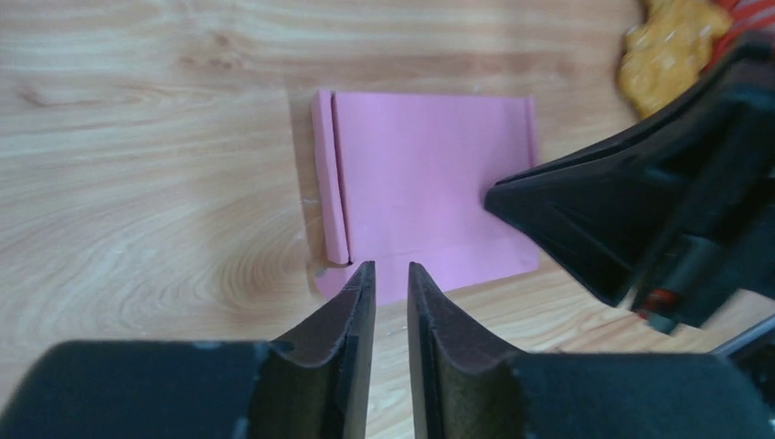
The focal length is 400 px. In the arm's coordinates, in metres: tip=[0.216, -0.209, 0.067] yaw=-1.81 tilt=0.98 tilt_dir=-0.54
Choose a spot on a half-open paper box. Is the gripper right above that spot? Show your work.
Half-open paper box: at (415, 151)
Where the gripper would land: (339, 257)
Error right in the image: about 0.031 m
Error up in the image: about 0.055 m
Image right, in the arm's axes = (cos(yaw), sin(yaw)) = (cos(-1.81), sin(-1.81)) = (-0.237, -0.972)
Image up, in the arm's axes = (-sin(yaw), cos(yaw)) = (0.972, -0.237)
Move = error right * image right + error up * image up = 0.031 * (-0.237, -0.972) + 0.055 * (0.972, -0.237) = (0.046, -0.043) m
Target = tip + move = (0.216, -0.209) + (0.046, -0.043) = (0.262, -0.252) m
Distance to move = sqrt(0.046^2 + (-0.043)^2) = 0.063 m
Lined up (within 0.02 m)? 0.063 >= 0.02, so no
